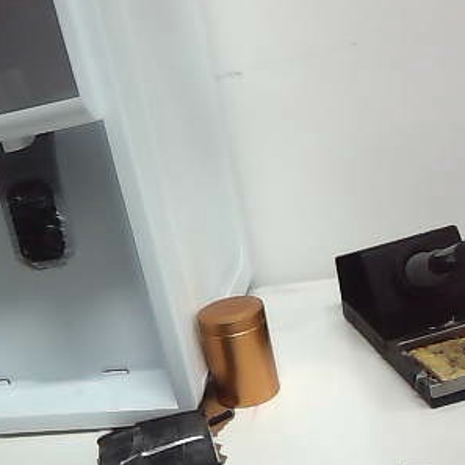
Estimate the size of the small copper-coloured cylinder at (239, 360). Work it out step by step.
Physical span ≈ 7.4 cm
Endpoints: (226, 298), (249, 405)
Span in pixels = sqrt((249 - 226)^2 + (405 - 298)^2) = 109 px
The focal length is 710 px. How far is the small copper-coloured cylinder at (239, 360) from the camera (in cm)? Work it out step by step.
Depth = focal length * physical span / span in pixels = 710 * 7.4 / 109 = 48.2 cm
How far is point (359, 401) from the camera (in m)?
0.452
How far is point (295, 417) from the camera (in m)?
0.452
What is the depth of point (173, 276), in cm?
43.9
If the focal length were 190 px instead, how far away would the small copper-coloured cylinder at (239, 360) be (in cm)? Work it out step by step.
Depth = focal length * physical span / span in pixels = 190 * 7.4 / 109 = 12.9 cm
